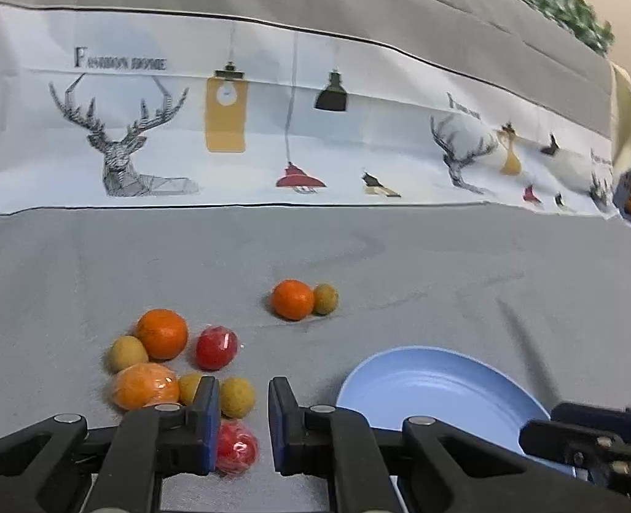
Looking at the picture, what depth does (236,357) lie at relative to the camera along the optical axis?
341 millimetres

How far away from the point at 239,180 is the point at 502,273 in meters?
0.39

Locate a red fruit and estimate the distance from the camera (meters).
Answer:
(239, 446), 0.247 meters

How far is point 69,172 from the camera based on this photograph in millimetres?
506

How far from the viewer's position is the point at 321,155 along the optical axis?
71.2 cm

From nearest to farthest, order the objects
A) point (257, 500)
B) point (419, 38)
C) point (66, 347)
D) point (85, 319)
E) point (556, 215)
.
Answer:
point (257, 500) < point (66, 347) < point (85, 319) < point (419, 38) < point (556, 215)

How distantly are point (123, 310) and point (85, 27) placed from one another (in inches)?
15.59

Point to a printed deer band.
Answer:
(260, 142)

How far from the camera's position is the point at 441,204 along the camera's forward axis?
751 millimetres

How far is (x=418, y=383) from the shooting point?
1.174 feet

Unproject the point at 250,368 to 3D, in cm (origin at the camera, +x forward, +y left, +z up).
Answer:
(33.6, 4.8, -8.4)

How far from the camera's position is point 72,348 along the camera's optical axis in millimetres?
293

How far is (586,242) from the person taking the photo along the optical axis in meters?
0.86

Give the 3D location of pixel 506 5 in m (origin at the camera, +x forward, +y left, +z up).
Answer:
(0.816, -0.429, 0.534)

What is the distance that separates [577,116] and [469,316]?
870 mm

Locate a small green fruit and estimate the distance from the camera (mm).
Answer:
(325, 298), 417 mm

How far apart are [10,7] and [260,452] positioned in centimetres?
56.6

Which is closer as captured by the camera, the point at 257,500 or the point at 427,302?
the point at 257,500

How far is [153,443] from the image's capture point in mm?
82

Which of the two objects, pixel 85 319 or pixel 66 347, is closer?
pixel 66 347
